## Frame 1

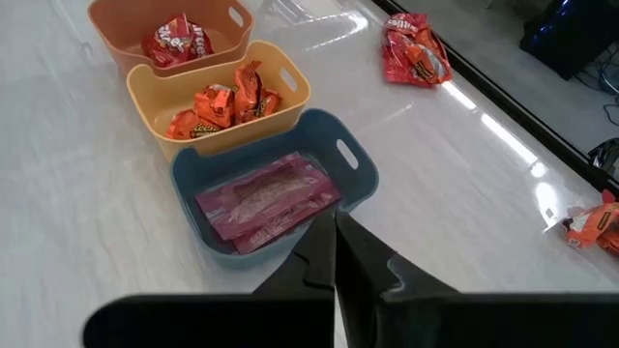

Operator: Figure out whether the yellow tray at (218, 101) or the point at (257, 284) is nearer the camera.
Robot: The point at (257, 284).
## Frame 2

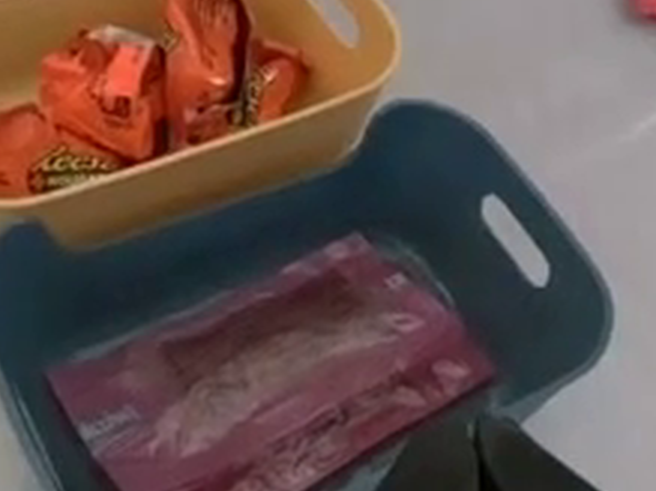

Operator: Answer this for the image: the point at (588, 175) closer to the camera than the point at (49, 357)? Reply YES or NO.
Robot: NO.
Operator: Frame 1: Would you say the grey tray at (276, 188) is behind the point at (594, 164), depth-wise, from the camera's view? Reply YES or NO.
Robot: NO.
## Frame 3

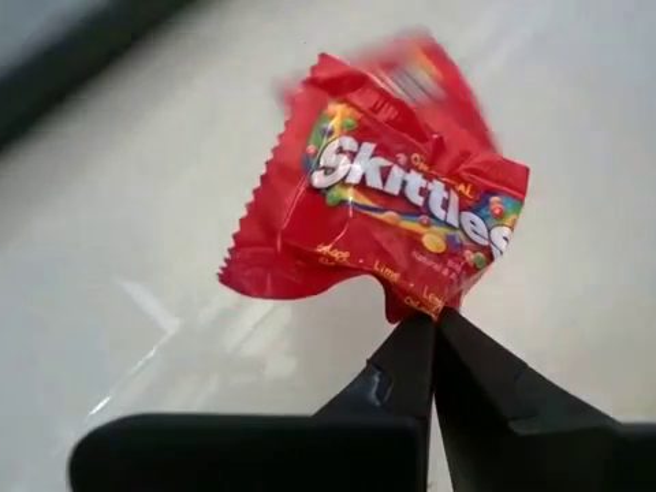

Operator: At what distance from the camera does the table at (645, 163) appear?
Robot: Around 21.0 cm.
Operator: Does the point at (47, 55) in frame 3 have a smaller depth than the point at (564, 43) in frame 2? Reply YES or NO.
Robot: YES.
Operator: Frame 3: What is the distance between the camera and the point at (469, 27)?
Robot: Around 22.4 cm.
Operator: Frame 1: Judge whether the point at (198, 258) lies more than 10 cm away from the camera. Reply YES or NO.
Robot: YES.
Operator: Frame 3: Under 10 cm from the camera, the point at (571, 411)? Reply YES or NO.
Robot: YES.
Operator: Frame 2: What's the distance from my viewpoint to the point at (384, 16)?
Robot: Around 32.0 cm.
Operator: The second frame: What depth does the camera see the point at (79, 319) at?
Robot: Around 28.7 cm.
